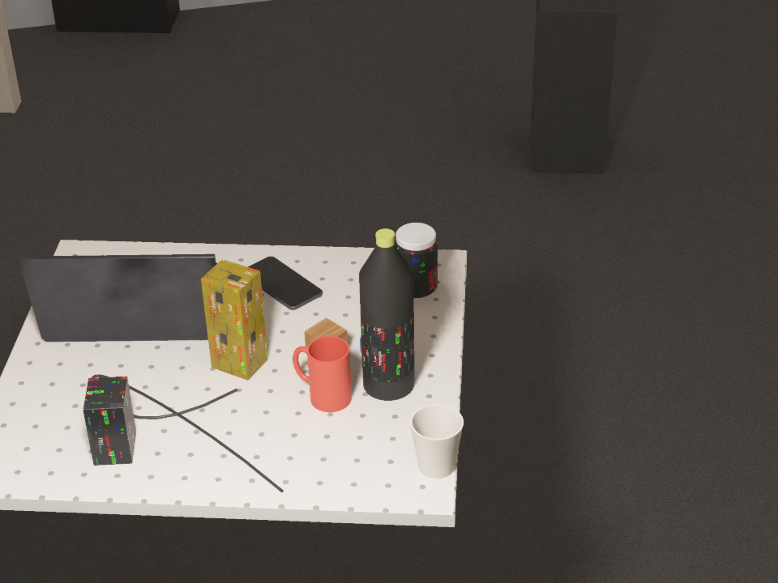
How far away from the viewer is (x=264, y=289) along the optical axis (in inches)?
105.58

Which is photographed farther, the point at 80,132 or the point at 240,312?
the point at 80,132

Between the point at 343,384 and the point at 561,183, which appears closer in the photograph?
the point at 343,384

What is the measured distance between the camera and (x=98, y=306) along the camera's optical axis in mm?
2509

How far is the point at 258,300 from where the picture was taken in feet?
7.986

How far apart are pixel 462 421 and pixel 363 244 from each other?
2090 millimetres

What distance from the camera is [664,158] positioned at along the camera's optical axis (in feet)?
15.292

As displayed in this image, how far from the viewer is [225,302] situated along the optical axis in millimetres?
2400

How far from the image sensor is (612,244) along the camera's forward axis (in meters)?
4.281

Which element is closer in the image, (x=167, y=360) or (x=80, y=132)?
(x=167, y=360)

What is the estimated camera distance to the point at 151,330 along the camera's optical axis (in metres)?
2.555

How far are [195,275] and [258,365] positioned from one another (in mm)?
191

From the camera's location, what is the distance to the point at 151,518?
11.222 feet

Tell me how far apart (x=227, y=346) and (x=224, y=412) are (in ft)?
0.383

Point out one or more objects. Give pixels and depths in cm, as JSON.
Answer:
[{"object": "phone", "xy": [285, 283], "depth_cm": 269.2}]

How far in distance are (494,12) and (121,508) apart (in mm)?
3638

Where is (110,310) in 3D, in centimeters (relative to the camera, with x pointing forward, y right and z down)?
(251.7, -48.4, 3.3)

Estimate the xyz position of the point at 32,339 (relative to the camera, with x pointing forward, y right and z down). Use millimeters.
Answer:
(2586, -638, 86)
